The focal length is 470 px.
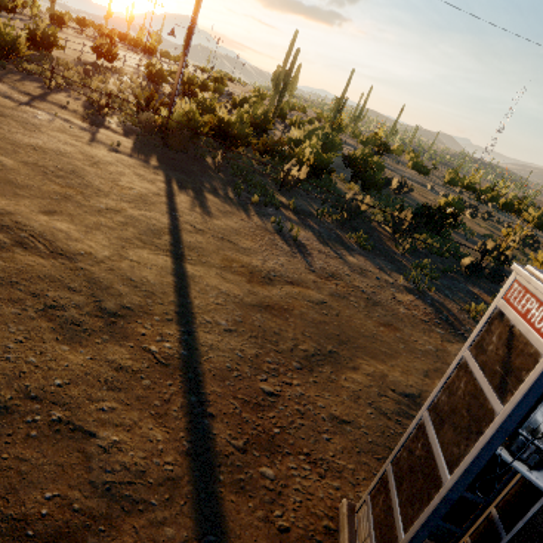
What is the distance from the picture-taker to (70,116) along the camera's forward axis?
16.2 meters

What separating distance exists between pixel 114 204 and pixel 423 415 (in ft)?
26.2

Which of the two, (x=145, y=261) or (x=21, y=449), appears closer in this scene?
(x=21, y=449)

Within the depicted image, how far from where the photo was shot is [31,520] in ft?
9.98

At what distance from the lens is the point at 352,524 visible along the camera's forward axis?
4.07 meters

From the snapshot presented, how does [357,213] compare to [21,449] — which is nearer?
[21,449]

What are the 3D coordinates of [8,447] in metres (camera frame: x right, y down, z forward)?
(-2.15, 1.44, 3.52)

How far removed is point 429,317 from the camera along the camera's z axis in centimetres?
1139

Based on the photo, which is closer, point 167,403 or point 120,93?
point 167,403

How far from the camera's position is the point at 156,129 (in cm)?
1905

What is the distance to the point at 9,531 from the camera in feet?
9.54

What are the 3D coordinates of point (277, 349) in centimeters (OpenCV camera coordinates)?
(7, 119, 695)

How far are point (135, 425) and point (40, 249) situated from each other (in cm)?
375

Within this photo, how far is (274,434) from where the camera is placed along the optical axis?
16.6 feet

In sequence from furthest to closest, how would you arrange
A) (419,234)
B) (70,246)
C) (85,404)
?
(419,234), (70,246), (85,404)

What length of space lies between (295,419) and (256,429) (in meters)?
0.65

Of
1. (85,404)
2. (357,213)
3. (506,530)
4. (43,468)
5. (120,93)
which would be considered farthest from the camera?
(120,93)

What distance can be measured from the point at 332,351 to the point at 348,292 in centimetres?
332

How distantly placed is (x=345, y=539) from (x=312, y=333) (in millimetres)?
4256

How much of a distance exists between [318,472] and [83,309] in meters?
3.47

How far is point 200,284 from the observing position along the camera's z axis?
26.1 ft

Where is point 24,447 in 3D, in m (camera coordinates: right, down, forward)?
(-2.06, 1.46, 3.59)

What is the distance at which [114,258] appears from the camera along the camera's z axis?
7582 mm
